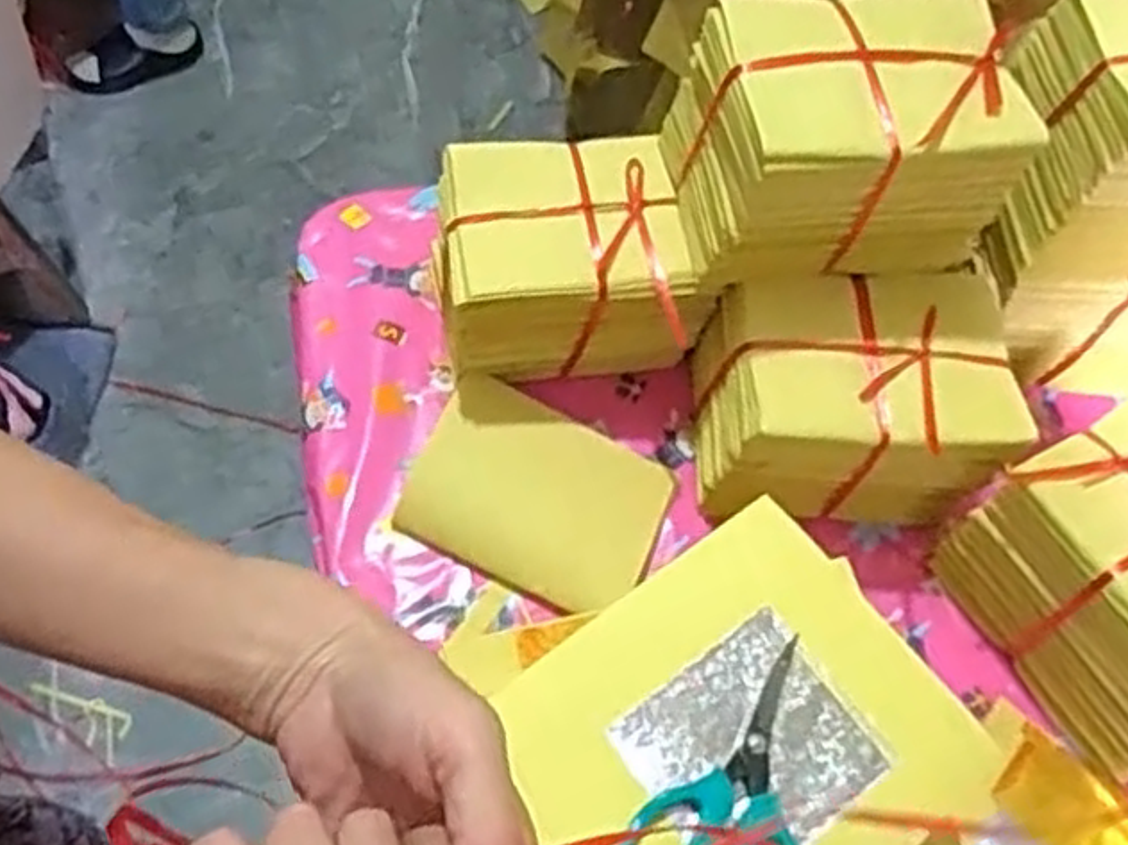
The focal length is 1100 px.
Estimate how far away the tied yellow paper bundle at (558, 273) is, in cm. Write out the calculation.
Edge pixels: (437, 294), (713, 294)
Physical size ≈ 18.5 cm
Size in pixels = 713 - 437 = 276 px
Distance = focal length · physical size / size in pixels = 1100 · 18.5 / 276 = 73.7 cm
